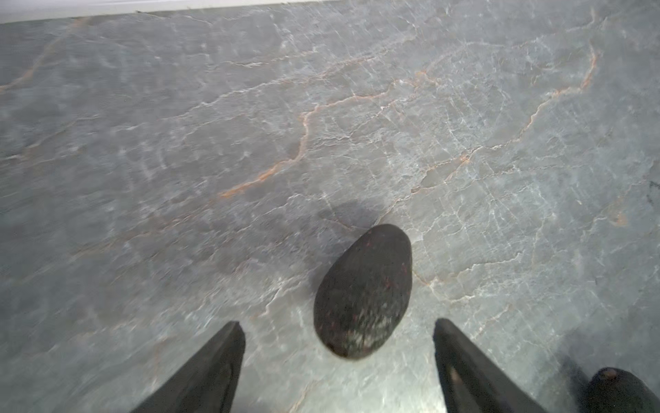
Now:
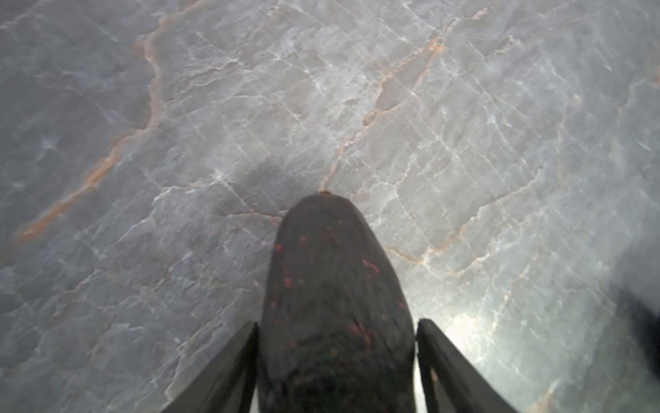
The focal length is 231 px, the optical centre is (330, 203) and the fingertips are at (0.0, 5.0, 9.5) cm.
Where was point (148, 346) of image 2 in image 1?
[264, 276]
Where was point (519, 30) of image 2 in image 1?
[521, 163]
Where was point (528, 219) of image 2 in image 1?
[505, 283]
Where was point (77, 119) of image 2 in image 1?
[263, 145]
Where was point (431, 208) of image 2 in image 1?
[442, 253]
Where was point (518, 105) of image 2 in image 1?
[511, 208]
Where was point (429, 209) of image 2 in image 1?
[441, 254]
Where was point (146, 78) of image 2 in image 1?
[301, 134]
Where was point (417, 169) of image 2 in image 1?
[438, 228]
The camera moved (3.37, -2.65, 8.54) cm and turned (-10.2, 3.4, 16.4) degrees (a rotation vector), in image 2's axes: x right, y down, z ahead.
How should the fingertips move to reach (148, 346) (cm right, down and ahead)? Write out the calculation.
Same point in image 1: (264, 276)
Lens distortion: small
Without the rotation = (264, 276) rotated by (10.2, -3.4, -16.4) degrees = (270, 251)
Parallax in x = 270 - 148 = 122 px
Pixels from centre = 270 - 330 = -60 px
Depth = (focal length * move right - pixels from centre * move ahead) / parallax = (231 * 3.37 - (-60) * 8.54) / 122 = (778.47 - (-512.4)) / 122 = 1290.87 / 122 = 10.6 cm
Right of the camera ≈ -8.4 cm
Down from the camera ≈ 6.1 cm
Offset = (right, down, depth) - fingertips = (-8.4, 6.1, 10.6) - (0.0, 5.0, 9.5) = (-8.4, 1.1, 1.1) cm
Between the fingers? no
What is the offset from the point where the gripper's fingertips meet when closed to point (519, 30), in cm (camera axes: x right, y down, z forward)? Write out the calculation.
Same point in image 1: (521, 163)
Lens distortion: small, but non-square pixels can throw off triangulation
Estimated depth ≈ 16.2 cm
Right of the camera ≈ 13.3 cm
Down from the camera ≈ -11.4 cm
Offset = (right, down, depth) - fingertips = (13.3, -11.4, 16.2) - (0.0, 5.0, 9.5) = (13.3, -16.4, 6.7) cm
Between the fingers? no
